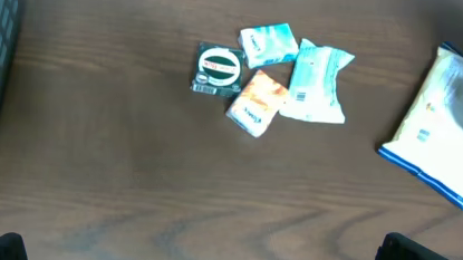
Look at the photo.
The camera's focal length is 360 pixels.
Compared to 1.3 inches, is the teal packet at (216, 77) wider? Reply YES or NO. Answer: YES.
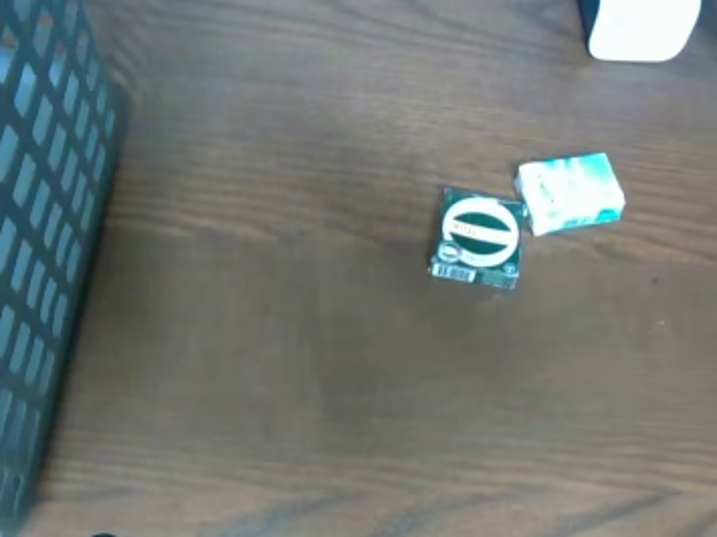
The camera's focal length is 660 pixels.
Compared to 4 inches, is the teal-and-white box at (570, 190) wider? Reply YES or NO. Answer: NO.
